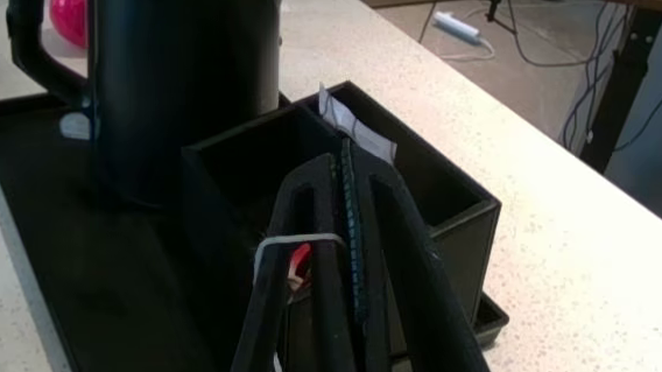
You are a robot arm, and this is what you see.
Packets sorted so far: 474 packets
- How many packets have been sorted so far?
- 474 packets
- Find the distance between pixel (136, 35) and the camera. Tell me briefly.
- 454 mm from the camera.
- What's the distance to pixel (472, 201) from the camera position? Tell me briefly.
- 398 mm from the camera.
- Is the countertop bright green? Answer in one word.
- No
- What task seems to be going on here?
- Handling a packet at the compartment box
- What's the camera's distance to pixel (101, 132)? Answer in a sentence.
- It's roughly 511 mm from the lens.
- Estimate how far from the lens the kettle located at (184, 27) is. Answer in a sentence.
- It's about 447 mm away.
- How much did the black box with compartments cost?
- The photo can't show what the box cost.
